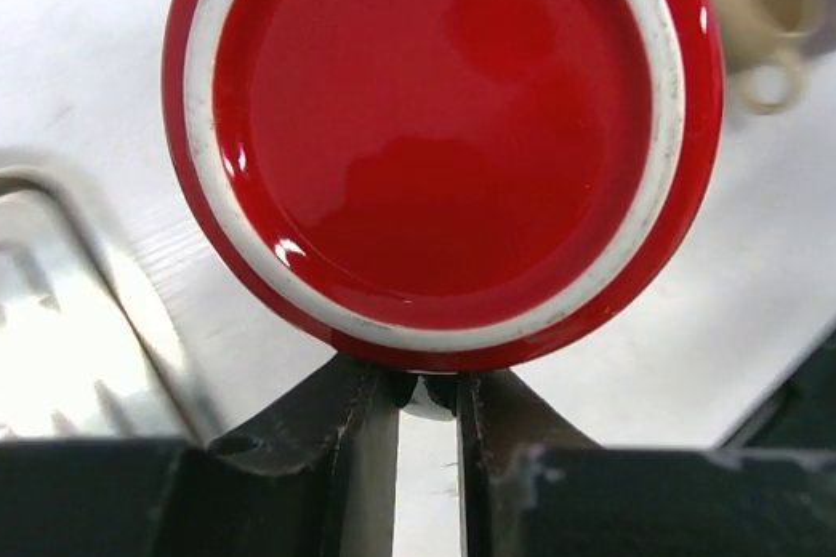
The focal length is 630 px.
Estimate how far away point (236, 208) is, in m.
0.092
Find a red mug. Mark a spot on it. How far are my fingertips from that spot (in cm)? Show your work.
Where the fingertips would meet: pixel (428, 324), depth: about 14.9 cm
Red mug: pixel (444, 72), depth: about 9.2 cm
Forward = object depth - fingertip depth = 9.2 - 14.9 = -5.7 cm
Right of the fingertips: about 0.4 cm
Down from the fingertips: about -4.3 cm
Straight-line distance = sqrt(forward^2 + right^2 + down^2) = sqrt((-5.7)^2 + 0.4^2 + (-4.3)^2) = 7.2 cm
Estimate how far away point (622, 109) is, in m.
0.090
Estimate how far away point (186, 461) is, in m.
0.035
